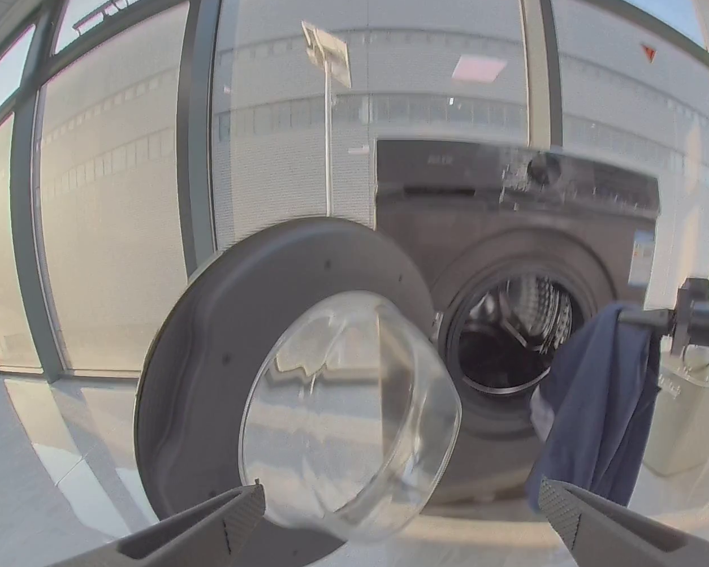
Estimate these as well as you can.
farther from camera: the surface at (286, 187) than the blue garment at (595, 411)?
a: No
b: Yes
b
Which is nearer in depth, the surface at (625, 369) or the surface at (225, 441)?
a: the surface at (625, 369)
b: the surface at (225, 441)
b
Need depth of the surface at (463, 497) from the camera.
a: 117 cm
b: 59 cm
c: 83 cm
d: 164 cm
b
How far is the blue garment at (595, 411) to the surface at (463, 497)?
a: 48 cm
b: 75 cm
a
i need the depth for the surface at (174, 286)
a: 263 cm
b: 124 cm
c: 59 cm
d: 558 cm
b
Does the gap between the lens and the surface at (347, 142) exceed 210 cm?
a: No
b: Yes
a
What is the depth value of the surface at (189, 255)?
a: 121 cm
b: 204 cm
a
